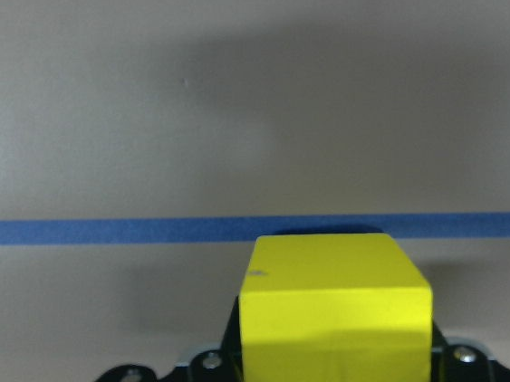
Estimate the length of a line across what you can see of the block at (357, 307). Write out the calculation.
True size: about 4.9 cm
Edge pixels: (240, 307), (431, 307)
Apparent size = 431 - 240 = 191 px
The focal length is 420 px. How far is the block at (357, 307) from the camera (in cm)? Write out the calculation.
Distance from the camera = focal length * true size / apparent size = 420 * 4.9 / 191 = 10.8 cm
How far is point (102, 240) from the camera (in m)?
0.163
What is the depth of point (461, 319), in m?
0.167
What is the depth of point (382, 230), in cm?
16.2
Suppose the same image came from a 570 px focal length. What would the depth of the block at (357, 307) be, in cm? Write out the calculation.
Distance from the camera = focal length * true size / apparent size = 570 * 4.9 / 191 = 14.6 cm
